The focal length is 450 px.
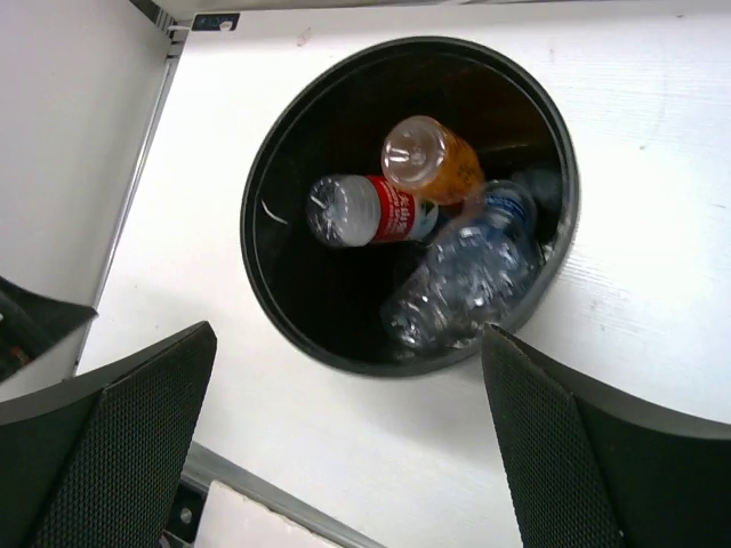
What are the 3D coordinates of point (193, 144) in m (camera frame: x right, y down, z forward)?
(-0.296, -0.235, 0.766)

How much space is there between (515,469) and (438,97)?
0.306 metres

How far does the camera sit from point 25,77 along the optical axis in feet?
2.257

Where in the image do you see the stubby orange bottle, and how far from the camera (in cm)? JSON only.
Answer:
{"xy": [439, 158], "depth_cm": 35.3}

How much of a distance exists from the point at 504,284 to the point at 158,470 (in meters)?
0.221

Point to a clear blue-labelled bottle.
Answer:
[470,272]

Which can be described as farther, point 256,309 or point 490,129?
point 256,309

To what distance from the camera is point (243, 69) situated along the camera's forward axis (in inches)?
29.40

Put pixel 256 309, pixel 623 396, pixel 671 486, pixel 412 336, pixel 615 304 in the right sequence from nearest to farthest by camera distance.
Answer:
pixel 671 486 → pixel 623 396 → pixel 412 336 → pixel 615 304 → pixel 256 309

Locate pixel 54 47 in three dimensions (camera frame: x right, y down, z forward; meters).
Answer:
(-0.503, -0.377, 0.714)

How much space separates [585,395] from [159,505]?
103 mm

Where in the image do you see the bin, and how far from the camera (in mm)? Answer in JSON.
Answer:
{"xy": [257, 194], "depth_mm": 354}

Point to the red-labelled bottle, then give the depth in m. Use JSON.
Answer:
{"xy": [368, 211], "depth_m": 0.376}

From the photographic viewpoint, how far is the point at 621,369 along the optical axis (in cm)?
45.8

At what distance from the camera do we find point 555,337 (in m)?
0.488

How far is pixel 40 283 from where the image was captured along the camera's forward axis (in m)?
0.777

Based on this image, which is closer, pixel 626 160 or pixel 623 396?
pixel 623 396

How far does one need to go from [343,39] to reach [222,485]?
2.223ft

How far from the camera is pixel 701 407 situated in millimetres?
426

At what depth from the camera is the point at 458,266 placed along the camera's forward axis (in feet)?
0.959

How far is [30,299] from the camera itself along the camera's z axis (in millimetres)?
439
